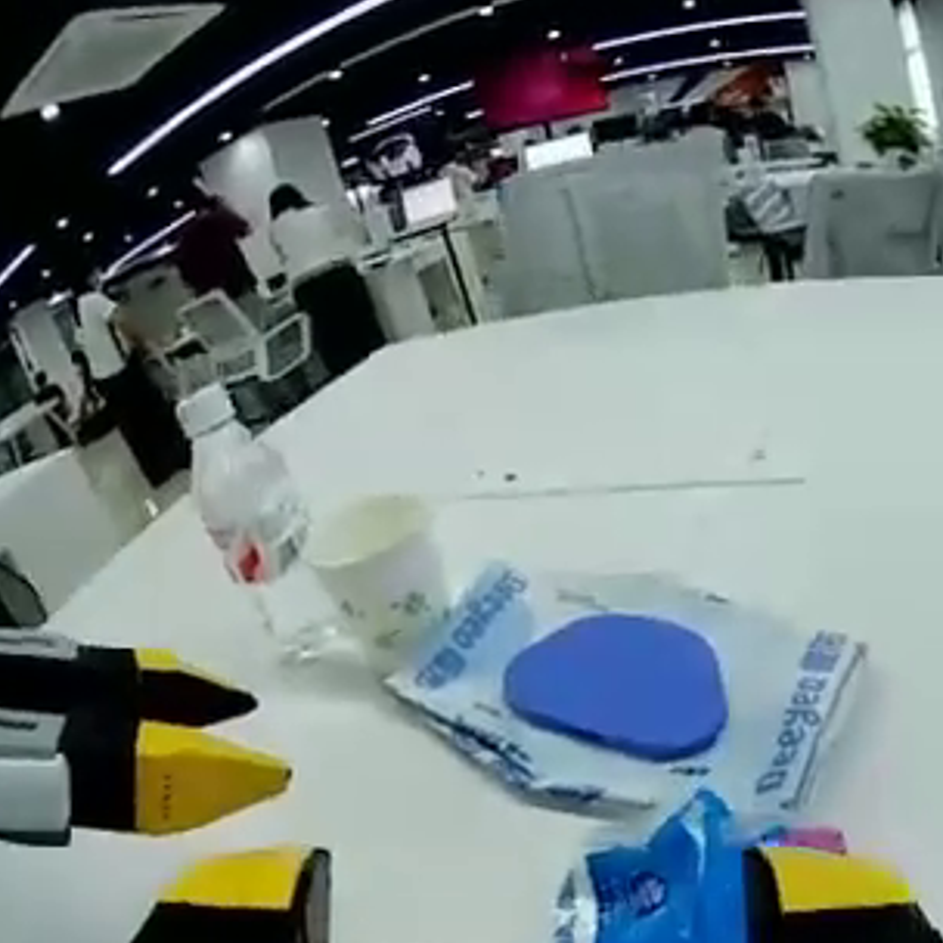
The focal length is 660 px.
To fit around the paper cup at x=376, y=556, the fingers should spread 0.063 m.
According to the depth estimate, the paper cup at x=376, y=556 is 0.327 m from the camera.
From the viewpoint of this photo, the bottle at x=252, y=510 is 0.360 m away.
